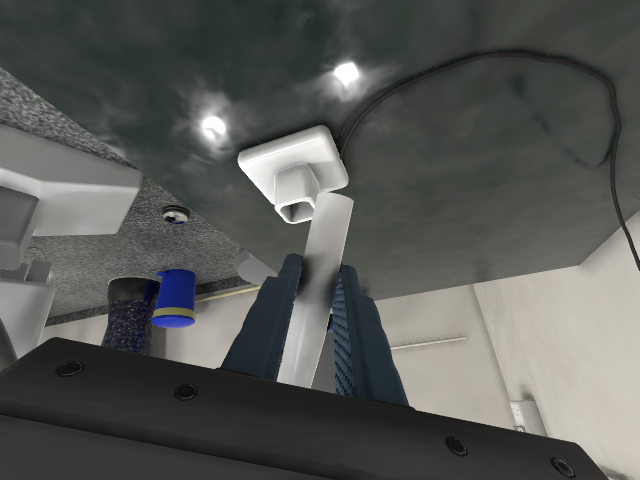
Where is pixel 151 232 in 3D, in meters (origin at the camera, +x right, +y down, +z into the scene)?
(-0.988, -0.044, 1.836)

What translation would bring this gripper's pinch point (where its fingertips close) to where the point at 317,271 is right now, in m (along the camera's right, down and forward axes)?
(0.000, -0.005, -0.018)

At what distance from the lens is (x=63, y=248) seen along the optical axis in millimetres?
1914

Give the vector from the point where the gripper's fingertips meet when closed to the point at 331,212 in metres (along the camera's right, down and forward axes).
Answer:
(0.008, -0.041, -0.015)

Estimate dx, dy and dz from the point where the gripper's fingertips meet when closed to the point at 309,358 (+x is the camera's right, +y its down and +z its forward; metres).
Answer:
(-0.005, 0.046, -0.021)

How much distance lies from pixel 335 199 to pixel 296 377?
10.9cm

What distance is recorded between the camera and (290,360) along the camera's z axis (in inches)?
7.33

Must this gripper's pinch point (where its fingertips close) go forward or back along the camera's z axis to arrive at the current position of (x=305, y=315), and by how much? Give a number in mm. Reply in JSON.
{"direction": "back", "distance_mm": 21}

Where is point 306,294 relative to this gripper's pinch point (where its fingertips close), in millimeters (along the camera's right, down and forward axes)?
(-7, 9, -19)

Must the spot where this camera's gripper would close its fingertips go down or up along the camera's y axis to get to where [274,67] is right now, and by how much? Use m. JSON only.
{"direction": "up", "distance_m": 0.148}

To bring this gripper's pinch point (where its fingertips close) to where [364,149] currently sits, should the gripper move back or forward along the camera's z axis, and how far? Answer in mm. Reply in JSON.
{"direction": "forward", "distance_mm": 100}

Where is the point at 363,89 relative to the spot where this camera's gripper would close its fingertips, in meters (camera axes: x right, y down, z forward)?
(0.036, -0.143, 0.041)

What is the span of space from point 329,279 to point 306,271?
0.01 m

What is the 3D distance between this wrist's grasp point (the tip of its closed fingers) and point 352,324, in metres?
0.08

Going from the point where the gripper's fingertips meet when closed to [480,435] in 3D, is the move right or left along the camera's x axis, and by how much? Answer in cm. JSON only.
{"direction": "right", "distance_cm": 3.8}

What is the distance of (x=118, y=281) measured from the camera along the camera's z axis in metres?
2.33

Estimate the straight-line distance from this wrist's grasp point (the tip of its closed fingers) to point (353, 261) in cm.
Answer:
34.6

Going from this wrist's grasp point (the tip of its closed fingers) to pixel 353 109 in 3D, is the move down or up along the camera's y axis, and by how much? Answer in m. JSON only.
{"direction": "up", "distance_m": 0.134}

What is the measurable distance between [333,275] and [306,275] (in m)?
0.02

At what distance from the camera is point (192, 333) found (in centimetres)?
244.2
